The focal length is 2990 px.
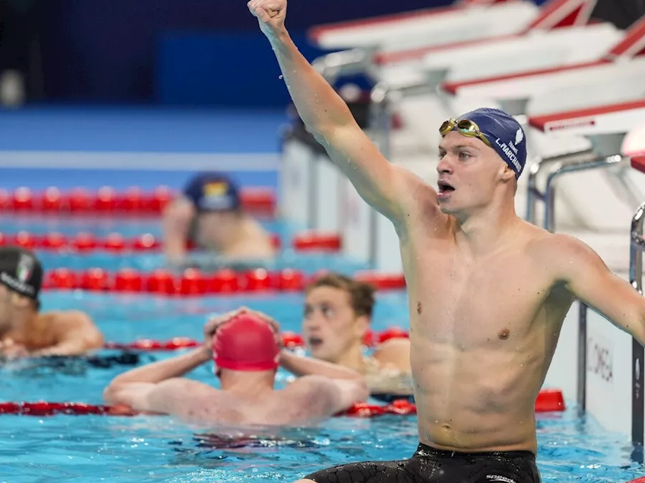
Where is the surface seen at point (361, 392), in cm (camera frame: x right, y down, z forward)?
(15, 60, 1189)

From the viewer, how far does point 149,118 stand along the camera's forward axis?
3969cm

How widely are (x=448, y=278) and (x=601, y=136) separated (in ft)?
15.6

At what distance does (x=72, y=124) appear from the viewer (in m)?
38.0

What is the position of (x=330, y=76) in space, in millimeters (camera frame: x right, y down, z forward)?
(61, -1224, 22141)

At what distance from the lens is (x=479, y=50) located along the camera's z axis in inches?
794

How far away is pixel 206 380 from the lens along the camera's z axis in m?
14.0

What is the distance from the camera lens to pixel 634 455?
10596 mm

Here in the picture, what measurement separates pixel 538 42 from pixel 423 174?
150 centimetres

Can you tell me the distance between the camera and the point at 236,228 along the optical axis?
2035 centimetres

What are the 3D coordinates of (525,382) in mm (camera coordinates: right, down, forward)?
(589, 410, 8650)

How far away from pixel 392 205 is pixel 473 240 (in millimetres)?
261

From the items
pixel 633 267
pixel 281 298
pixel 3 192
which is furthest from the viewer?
pixel 3 192

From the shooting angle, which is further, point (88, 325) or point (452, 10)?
point (452, 10)

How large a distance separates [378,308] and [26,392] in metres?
5.11

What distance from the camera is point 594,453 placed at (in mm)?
10793

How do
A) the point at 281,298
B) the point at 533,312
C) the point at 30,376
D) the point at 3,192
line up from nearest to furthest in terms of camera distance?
the point at 533,312, the point at 30,376, the point at 281,298, the point at 3,192

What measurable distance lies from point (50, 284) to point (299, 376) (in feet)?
22.5

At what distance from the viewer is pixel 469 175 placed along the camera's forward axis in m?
8.44

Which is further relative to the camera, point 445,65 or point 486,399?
point 445,65

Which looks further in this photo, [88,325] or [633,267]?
[88,325]

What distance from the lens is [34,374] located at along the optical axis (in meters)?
13.5

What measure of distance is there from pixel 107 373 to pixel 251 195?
1308 centimetres
